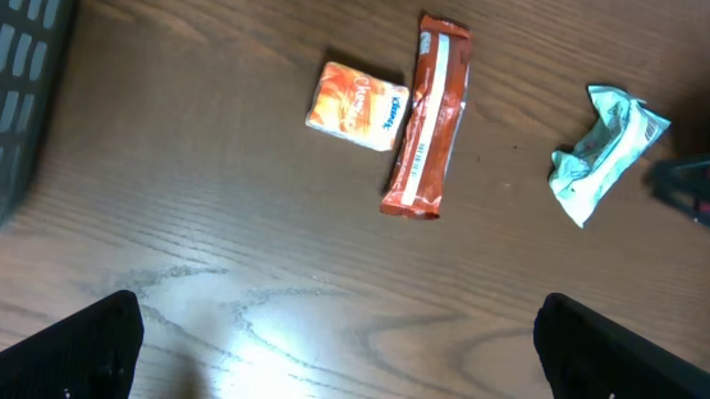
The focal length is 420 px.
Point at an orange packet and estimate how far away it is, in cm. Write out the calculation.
Pixel: (413, 196)
Endpoints: (409, 216), (451, 24)
Size in pixels = √((451 - 409)² + (216 - 24)²) = 197 px
True size ≈ 17.1 cm
Distance = focal length · true size / size in pixels = 420 · 17.1 / 197 = 36.5 cm
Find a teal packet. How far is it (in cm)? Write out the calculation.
Pixel: (630, 128)
Endpoints: (554, 193), (635, 99)
Size in pixels = √((635 - 554)² + (193 - 99)²) = 124 px
True size ≈ 11.1 cm
Distance = focal length · true size / size in pixels = 420 · 11.1 / 124 = 37.6 cm
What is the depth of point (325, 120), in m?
0.331
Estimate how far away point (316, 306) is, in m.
0.370
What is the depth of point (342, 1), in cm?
35.7
